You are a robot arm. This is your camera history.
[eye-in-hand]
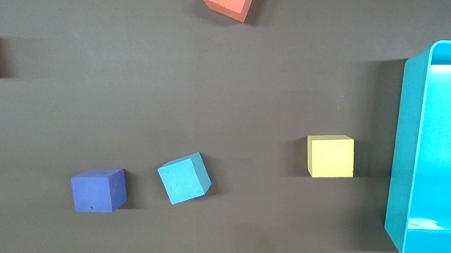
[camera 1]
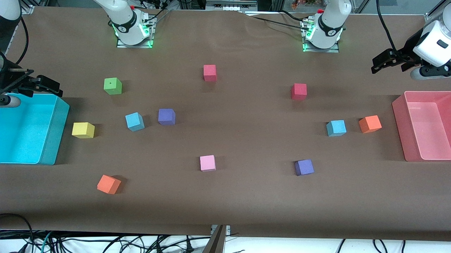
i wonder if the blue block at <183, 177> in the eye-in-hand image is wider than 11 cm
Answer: Nope
